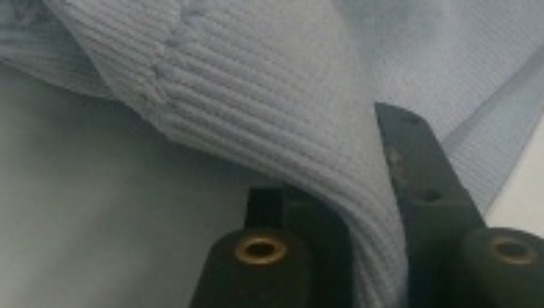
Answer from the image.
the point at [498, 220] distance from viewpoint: 0.117 m
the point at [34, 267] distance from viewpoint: 0.117 m
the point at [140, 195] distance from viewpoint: 0.125 m
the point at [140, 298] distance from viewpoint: 0.117 m
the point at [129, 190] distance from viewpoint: 0.125 m
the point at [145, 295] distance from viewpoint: 0.117 m
